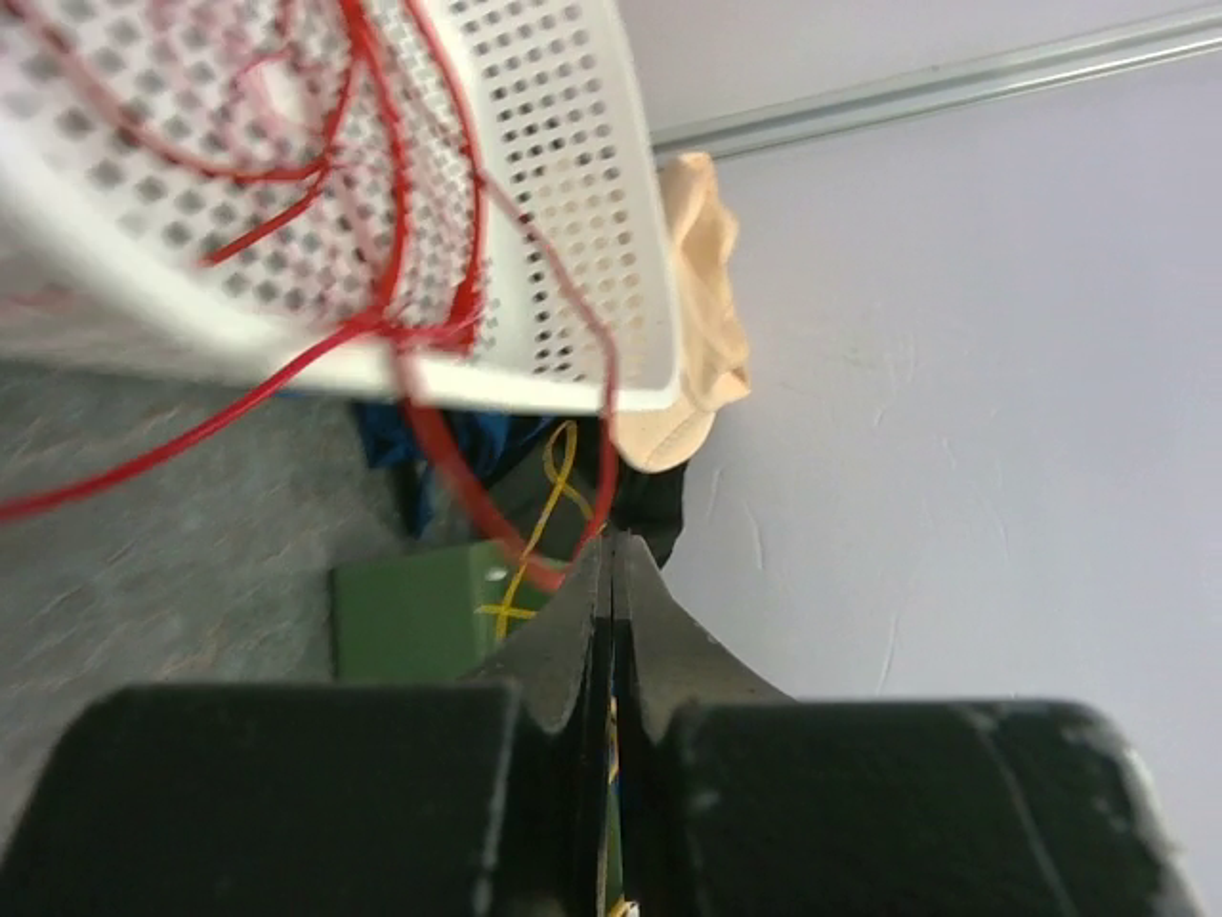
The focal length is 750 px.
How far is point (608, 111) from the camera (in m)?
0.39
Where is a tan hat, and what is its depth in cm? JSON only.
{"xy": [655, 440], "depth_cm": 49.9}
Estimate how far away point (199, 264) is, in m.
0.20
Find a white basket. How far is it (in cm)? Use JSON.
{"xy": [107, 224], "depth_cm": 9.1}
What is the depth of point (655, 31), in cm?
59.9
